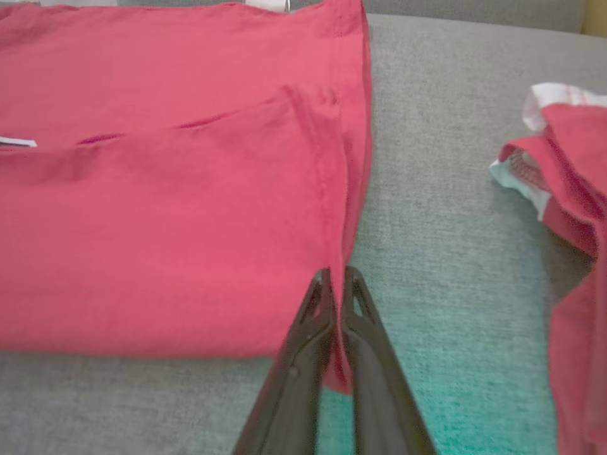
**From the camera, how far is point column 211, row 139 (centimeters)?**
13.1

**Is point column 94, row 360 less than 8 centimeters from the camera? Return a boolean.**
false

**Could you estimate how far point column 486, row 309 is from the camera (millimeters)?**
103

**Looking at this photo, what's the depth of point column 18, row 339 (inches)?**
4.0

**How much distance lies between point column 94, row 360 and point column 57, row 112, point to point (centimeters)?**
12.3

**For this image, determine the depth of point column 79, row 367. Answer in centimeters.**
10.1

